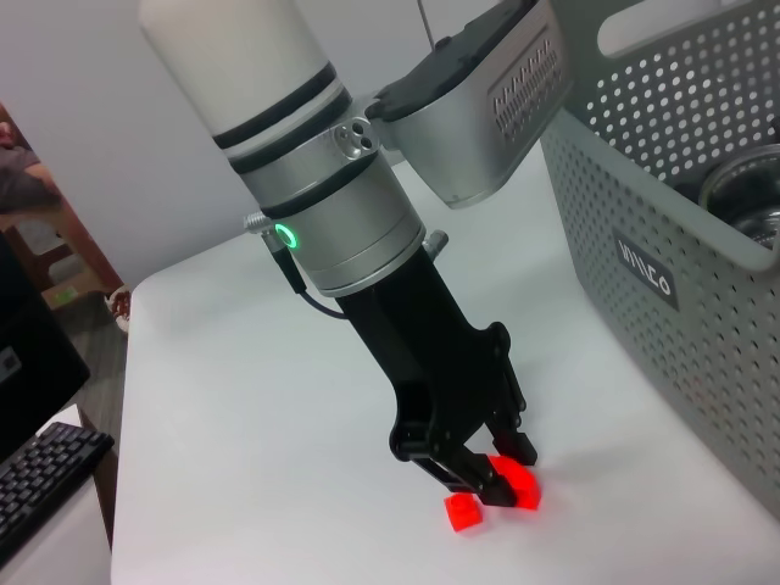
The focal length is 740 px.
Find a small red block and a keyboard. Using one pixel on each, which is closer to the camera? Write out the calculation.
Small red block: at (461, 506), depth ≈ 39.2 cm
Keyboard: at (50, 466), depth ≈ 89.0 cm
Depths: 39.2 < 89.0
Closer to the camera: small red block
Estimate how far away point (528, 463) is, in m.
0.404
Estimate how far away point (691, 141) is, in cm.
52.0
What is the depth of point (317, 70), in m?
0.281
